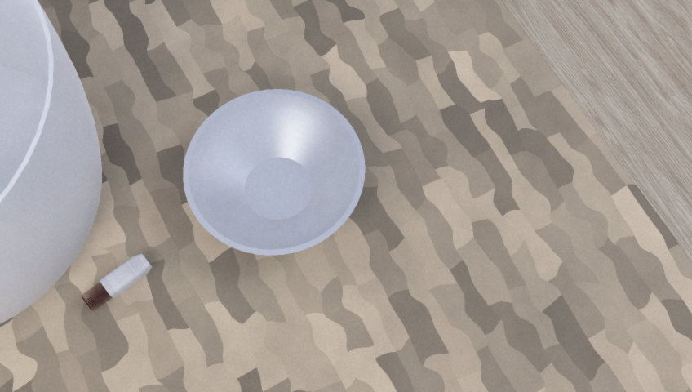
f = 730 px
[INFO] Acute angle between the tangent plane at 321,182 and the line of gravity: 48 degrees
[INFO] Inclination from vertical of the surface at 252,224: 47 degrees
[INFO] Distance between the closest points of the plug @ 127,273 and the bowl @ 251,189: 4.9 centimetres
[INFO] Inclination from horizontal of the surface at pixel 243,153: 42 degrees
